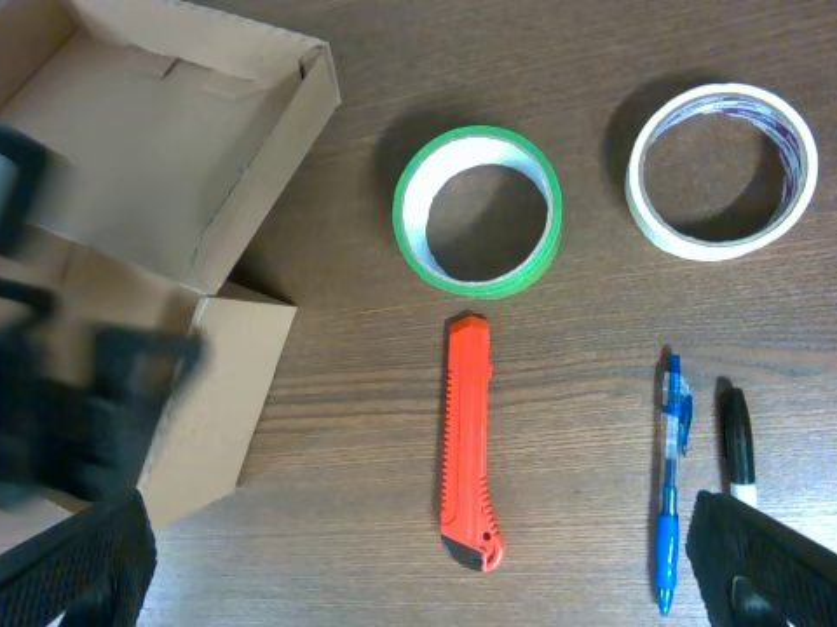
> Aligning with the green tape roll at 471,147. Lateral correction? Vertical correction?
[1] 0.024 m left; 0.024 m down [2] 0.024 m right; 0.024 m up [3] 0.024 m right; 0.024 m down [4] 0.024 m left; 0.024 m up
2
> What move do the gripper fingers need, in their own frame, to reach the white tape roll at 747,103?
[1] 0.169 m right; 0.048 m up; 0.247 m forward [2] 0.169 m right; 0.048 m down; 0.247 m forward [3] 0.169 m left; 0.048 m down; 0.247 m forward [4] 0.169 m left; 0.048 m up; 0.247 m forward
1
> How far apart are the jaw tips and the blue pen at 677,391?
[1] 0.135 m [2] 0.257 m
2
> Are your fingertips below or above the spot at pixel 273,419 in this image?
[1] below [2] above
1
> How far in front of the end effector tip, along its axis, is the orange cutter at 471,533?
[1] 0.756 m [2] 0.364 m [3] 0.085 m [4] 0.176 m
4
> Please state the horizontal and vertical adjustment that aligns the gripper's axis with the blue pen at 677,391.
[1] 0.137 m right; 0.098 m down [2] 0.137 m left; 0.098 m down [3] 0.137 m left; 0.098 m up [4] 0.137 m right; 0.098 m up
1
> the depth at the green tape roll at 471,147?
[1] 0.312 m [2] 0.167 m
1
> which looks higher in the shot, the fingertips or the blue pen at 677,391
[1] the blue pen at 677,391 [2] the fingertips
1
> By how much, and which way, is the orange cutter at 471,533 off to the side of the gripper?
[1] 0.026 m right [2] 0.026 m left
1
